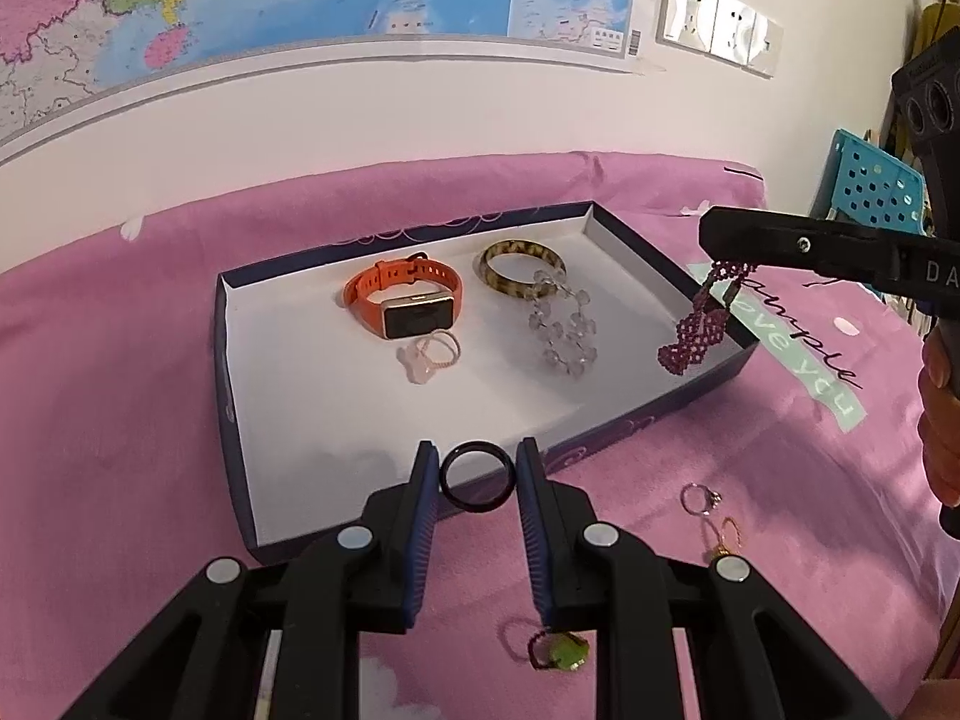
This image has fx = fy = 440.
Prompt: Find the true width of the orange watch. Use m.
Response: Measured across, the orange watch comes to 0.072 m.

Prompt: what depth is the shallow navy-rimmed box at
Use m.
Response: The distance from the camera to the shallow navy-rimmed box comes out to 0.210 m.

